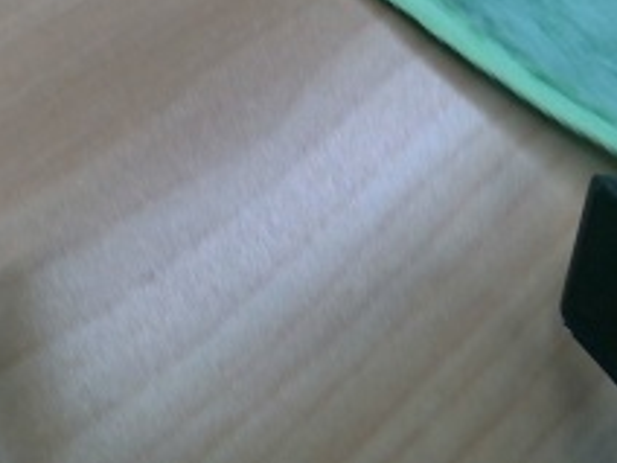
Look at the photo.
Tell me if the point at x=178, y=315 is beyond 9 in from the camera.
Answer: Nope
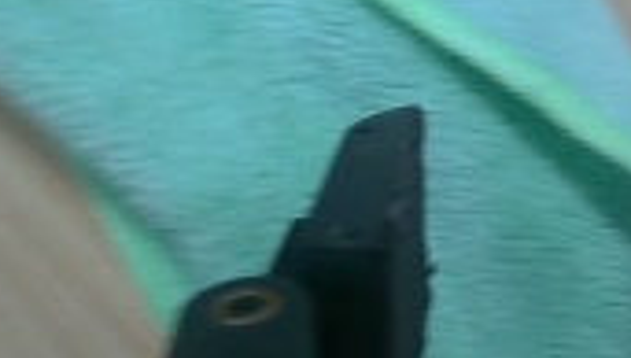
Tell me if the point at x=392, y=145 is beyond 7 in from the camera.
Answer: Nope
